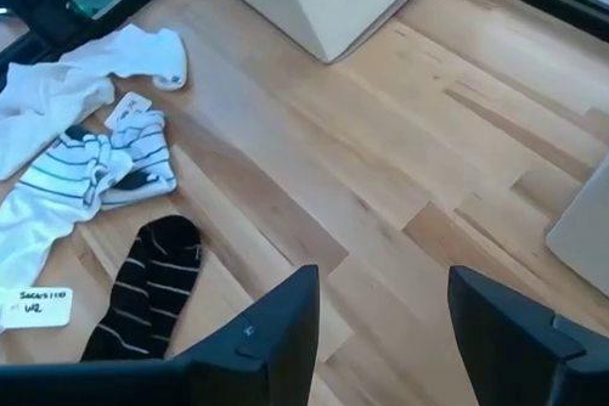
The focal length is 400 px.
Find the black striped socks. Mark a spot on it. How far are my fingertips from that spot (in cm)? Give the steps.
Where the fingertips would meet: at (394, 281), depth ~ 10.9 cm
Black striped socks: at (141, 292), depth ~ 34.8 cm
Forward = object depth - fingertip depth = 34.8 - 10.9 = 23.9 cm
Right of the fingertips ~ -20.1 cm
Down from the fingertips ~ 5.1 cm
Total distance = sqrt(forward**2 + right**2 + down**2) = sqrt(23.9**2 + (-20.1)**2 + 5.1**2) = 31.6 cm
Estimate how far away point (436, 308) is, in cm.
31.7
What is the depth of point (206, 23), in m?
0.492
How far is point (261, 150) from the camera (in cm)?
40.4
